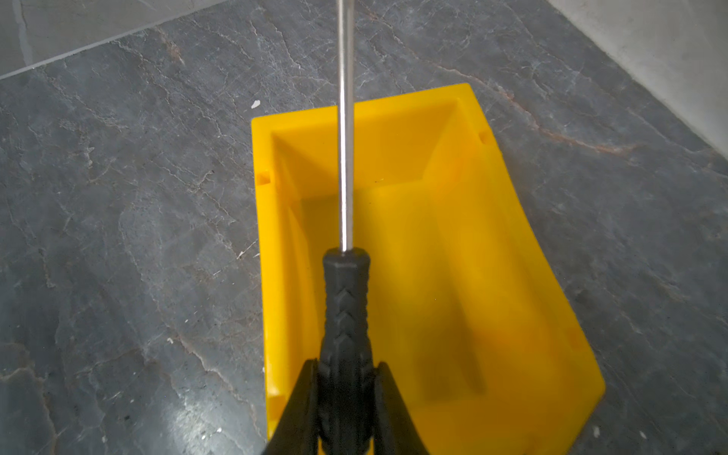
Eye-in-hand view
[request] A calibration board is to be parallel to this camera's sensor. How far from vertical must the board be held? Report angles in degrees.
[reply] 71 deg.
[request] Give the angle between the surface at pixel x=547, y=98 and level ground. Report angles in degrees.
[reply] 0 deg.
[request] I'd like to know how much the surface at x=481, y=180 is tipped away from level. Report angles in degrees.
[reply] 88 deg.
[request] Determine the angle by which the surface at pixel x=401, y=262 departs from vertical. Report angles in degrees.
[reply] 89 deg.
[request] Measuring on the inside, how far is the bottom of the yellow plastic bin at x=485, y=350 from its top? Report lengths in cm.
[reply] 7.7 centimeters.
